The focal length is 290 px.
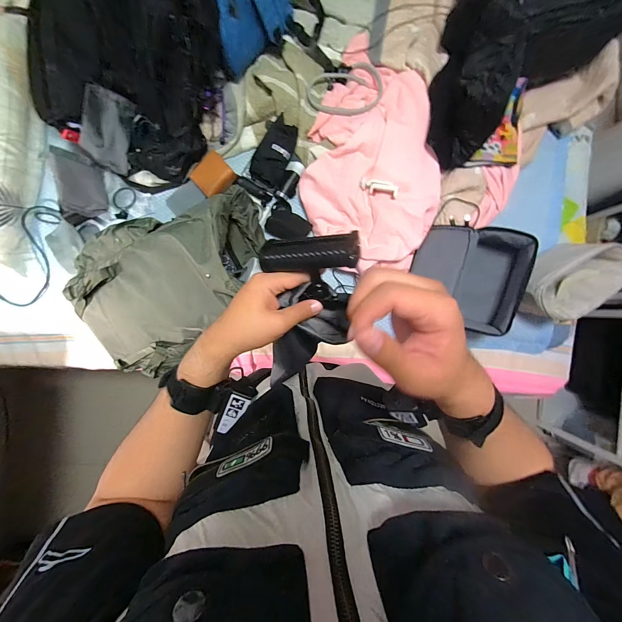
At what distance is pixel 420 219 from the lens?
30.98 inches

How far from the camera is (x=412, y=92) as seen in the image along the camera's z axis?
0.754 m

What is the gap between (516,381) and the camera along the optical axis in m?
0.854

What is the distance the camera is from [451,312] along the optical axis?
19.3 cm

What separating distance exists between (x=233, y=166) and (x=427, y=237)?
59.5 cm

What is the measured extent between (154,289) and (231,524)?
0.567m

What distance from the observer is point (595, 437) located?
126.5cm

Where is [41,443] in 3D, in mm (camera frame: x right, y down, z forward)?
(-1220, 601, 1310)

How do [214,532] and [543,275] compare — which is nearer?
[214,532]

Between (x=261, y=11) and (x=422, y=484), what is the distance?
1.033m

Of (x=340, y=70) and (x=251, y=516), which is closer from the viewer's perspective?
(x=251, y=516)

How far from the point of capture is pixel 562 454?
4.526ft

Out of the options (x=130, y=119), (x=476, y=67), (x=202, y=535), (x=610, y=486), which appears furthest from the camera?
(x=610, y=486)

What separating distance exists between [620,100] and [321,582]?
2.465 meters

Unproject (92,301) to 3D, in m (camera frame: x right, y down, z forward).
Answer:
(-0.514, -0.023, 0.679)

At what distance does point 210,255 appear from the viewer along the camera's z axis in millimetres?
607

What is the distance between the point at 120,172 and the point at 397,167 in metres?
0.770

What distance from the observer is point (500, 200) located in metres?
0.809

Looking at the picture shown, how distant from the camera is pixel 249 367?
87.1 centimetres

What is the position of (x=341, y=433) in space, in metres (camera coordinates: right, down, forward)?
(0.031, 0.126, 0.296)

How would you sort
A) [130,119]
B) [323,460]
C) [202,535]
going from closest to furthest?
[202,535] < [323,460] < [130,119]

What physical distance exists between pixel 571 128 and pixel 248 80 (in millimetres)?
944
